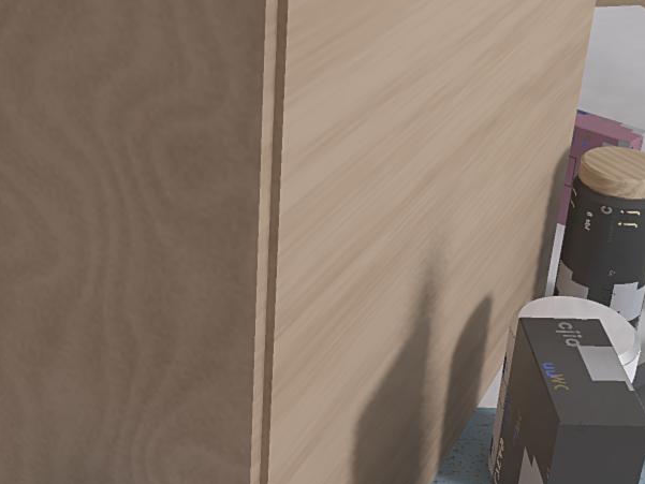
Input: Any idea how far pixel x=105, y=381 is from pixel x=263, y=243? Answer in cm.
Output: 10.1 cm
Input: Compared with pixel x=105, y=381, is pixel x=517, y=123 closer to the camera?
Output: no
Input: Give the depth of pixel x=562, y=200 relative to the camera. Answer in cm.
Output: 97.5 cm
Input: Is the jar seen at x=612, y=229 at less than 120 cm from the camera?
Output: yes
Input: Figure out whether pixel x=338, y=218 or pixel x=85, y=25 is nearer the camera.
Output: pixel x=85, y=25
